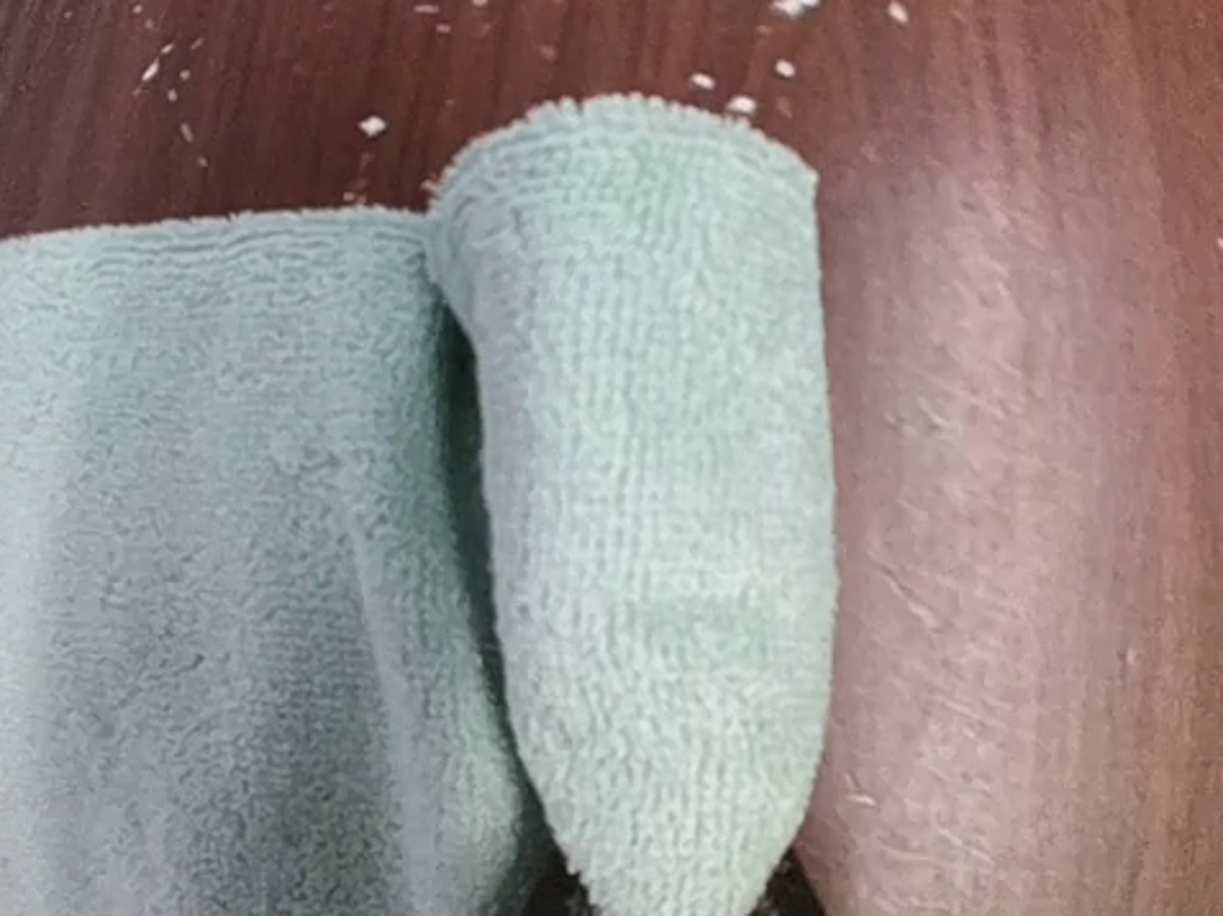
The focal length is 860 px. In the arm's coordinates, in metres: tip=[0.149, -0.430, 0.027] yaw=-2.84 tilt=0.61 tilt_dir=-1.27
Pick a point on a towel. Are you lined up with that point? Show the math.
Towel: pixel (226, 709)
Spot straight below the gripper: (671, 861)
Error right in the picture: about -0.063 m
Error up in the picture: about 0.013 m
Picture right, in the arm's axes = (cos(yaw), sin(yaw)) = (cos(-2.84), sin(-2.84)) = (-0.955, -0.297)
Picture up, in the arm's axes = (-sin(yaw), cos(yaw)) = (0.297, -0.955)
Move = error right * picture right + error up * picture up = -0.063 * (-0.955, -0.297) + 0.013 * (0.297, -0.955) = (0.064, 0.006) m
New position = tip + move = (0.149, -0.430) + (0.064, 0.006) = (0.213, -0.424) m
Length of the move = sqrt(0.064^2 + 0.006^2) = 0.064 m
Lined up (within 0.02 m)? 0.064 >= 0.02, so no
